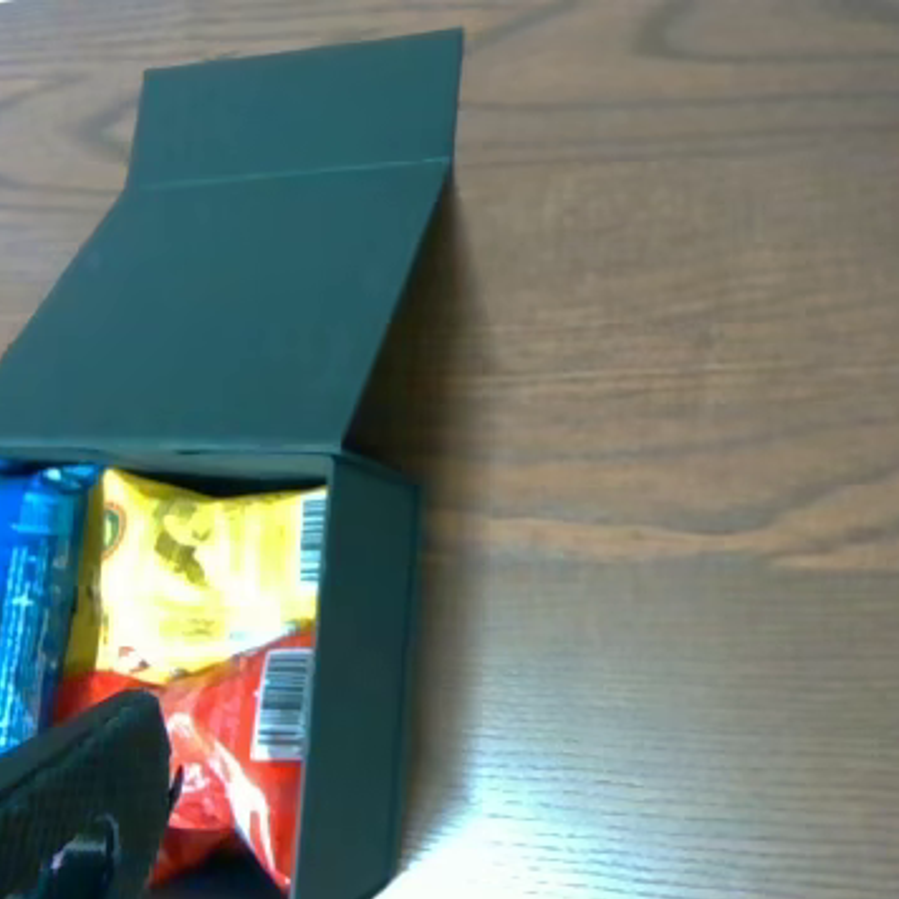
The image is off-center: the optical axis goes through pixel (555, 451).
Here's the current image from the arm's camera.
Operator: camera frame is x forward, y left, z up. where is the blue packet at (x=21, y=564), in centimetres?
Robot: (35.0, 23.0, -4.9)
